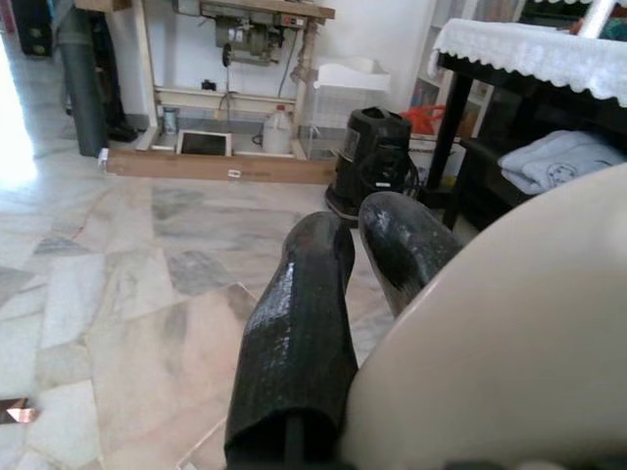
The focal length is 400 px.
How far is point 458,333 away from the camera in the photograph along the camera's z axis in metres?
0.06

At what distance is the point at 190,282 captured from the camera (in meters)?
1.15

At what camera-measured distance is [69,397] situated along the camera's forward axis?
0.81 meters

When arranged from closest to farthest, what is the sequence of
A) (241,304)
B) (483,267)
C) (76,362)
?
(483,267) < (76,362) < (241,304)

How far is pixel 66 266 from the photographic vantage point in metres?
1.13

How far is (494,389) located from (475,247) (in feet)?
0.08

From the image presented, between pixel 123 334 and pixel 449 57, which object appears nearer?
pixel 123 334

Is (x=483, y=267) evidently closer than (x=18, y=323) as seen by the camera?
Yes

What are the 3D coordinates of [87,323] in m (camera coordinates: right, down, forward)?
(-0.557, 0.234, 0.971)

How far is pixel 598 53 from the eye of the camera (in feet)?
2.80

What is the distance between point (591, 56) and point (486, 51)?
33.4cm

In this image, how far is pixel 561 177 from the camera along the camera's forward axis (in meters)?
0.87

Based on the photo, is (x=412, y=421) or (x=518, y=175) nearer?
(x=412, y=421)

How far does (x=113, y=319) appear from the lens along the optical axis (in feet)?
3.26

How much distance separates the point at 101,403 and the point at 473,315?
3.076 feet

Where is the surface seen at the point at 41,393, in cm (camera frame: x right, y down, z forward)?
(-55.7, 33.7, 80.8)

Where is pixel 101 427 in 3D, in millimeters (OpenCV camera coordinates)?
(-412, 386, 765)

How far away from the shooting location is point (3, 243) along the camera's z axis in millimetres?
1187

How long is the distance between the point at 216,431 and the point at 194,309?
35.2 centimetres

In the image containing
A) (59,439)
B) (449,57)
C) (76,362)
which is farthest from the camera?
(449,57)

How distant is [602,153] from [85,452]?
1253mm

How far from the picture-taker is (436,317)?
0.224ft

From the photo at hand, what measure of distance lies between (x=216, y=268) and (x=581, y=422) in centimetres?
121.8
